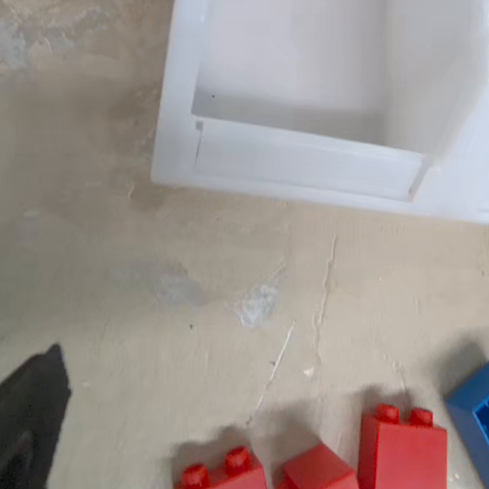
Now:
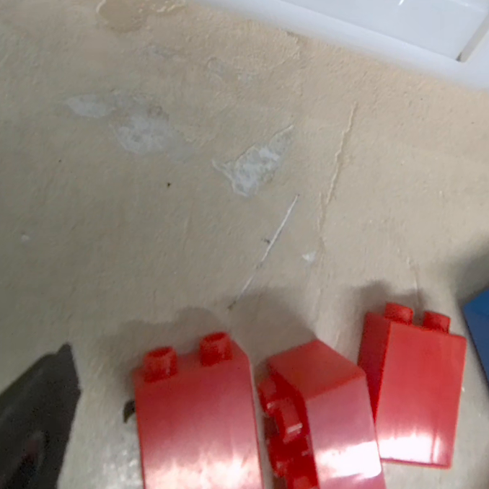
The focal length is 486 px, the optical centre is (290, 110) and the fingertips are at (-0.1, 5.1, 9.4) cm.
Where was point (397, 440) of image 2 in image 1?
out of view
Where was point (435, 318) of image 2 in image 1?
[420, 414]
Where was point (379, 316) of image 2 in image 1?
[370, 418]
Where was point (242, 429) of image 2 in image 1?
out of view
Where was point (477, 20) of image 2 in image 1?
[414, 171]
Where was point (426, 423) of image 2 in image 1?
out of view
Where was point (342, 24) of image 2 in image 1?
[311, 190]
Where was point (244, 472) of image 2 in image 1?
out of view
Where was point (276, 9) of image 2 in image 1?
[260, 187]
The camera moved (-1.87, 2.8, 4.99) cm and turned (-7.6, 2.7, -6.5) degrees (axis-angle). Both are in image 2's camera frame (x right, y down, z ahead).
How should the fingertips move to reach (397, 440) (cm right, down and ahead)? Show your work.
Same point in image 1: out of view, so can't triangulate
Depth: about 15.5 cm
Right of the camera: about 3.4 cm
Down from the camera: about 9.9 cm
Offset = (right, down, depth) - fingertips = (3.4, 9.9, 15.5) - (-0.1, 5.1, 9.4) = (3.5, 4.8, 6.1) cm
Between the fingers? no
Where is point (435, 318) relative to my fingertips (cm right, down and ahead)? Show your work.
Same point in image 1: (420, 414)
Lens distortion: small
With the camera's turn undone = (420, 414) rotated by (7.6, -2.7, 6.5) degrees = (359, 339)
Disparity in x = 359 - 435 = -76 px
Pixels from centre = 359 - 290 = 69 px
Depth = (focal length * move right - pixels from centre * move ahead) / disparity = (486 * (-1.87) - 69 * 4.99) / (-76) = (-908.82 - 344.31) / (-76) = -1253.13 / (-76) = 16.5 cm
Right of the camera: about 4.9 cm
Down from the camera: about 6.6 cm
Offset = (right, down, depth) - fingertips = (4.9, 6.6, 16.5) - (-0.1, 5.1, 9.4) = (5.0, 1.5, 7.1) cm
Between the fingers? no
